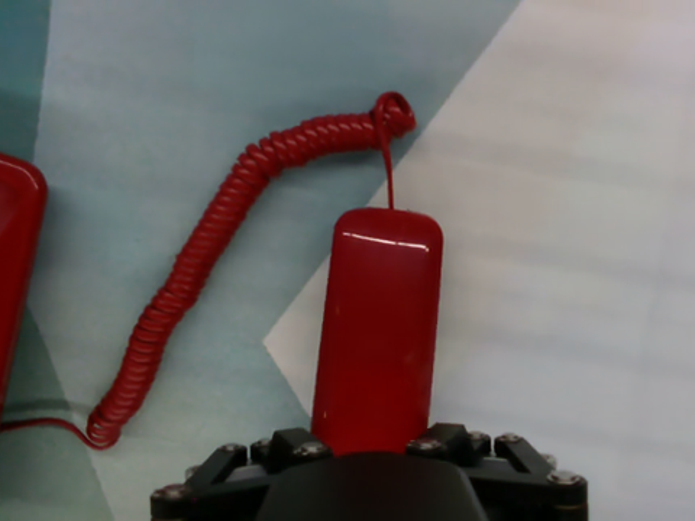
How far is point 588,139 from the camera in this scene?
10.61 inches

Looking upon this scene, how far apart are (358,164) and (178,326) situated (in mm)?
106

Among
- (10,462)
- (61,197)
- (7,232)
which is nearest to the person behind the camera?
(7,232)

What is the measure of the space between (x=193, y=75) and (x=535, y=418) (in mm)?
212

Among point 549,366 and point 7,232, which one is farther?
point 549,366

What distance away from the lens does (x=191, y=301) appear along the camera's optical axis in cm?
27.9

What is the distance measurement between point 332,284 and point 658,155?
147mm

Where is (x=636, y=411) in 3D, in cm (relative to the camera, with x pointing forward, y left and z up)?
(29.7, -13.3, -7.0)

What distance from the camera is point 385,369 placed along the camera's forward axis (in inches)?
10.30

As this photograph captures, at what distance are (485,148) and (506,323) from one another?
0.08 m

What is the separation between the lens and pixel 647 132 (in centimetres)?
26.9

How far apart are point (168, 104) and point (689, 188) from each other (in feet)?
0.72

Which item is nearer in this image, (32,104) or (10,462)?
(32,104)

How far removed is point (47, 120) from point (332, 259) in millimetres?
129

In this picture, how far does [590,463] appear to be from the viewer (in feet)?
1.00

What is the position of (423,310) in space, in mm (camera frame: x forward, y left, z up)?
(260, -30, -20)

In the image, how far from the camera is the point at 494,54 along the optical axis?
10.34 inches

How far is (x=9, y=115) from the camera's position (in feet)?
0.89

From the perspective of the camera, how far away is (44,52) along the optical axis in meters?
0.27

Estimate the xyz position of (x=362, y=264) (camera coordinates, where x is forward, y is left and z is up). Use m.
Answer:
(0.256, -0.006, -0.001)

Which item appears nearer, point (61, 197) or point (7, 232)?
point (7, 232)

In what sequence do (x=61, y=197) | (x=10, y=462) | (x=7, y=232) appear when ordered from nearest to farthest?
(x=7, y=232) < (x=61, y=197) < (x=10, y=462)

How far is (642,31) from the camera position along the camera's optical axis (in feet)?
0.85
